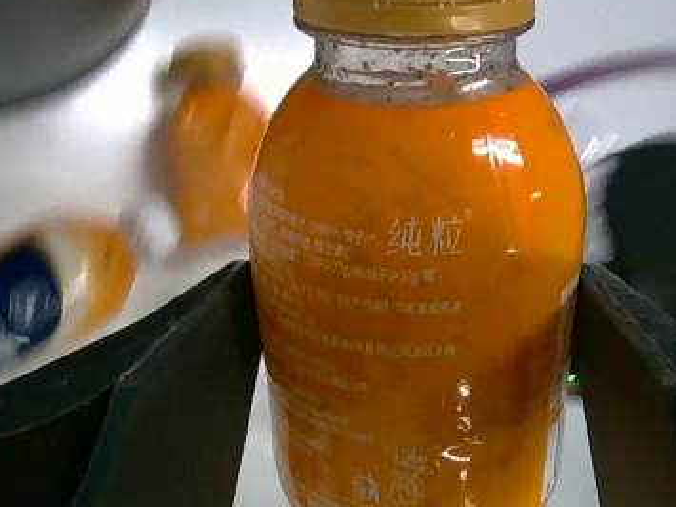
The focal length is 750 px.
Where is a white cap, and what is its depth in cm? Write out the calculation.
Position in the image: (151, 223)
Edge pixels: (140, 202), (166, 255)
Apparent span = sqrt((166 - 140)^2 + (255 - 202)^2) = 59 px
Actual span ≈ 3.5 cm
Depth = focal length * actual span / apparent span = 750 * 3.5 / 59 = 44.5 cm
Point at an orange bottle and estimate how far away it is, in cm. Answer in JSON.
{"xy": [417, 195], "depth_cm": 10.5}
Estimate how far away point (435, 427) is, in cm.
11.7
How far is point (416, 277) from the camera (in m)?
0.107
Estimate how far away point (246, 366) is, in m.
0.134
